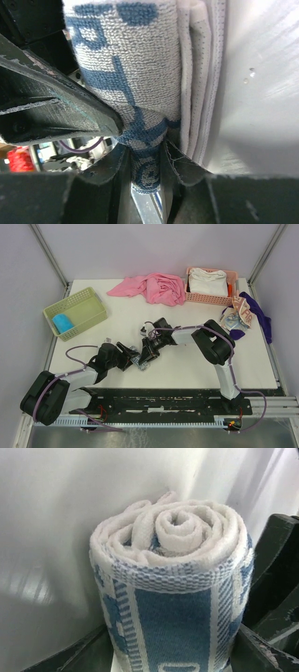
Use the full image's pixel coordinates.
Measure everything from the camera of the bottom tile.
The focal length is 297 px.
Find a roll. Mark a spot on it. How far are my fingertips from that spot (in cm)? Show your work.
Where the fingertips would meet: pixel (169, 629), depth ≈ 14.9 cm
Roll: pixel (173, 577), depth ≈ 9.4 cm
Forward = object depth − fingertip depth = 9.4 − 14.9 = -5.5 cm
Right of the fingertips ≈ 0.2 cm
Down from the fingertips ≈ -2.3 cm
Distance = √(forward² + right² + down²) = √((-5.5)² + 0.2² + (-2.3)²) = 6.0 cm
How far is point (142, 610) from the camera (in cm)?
10.3
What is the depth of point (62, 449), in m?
0.09
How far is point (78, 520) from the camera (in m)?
0.11
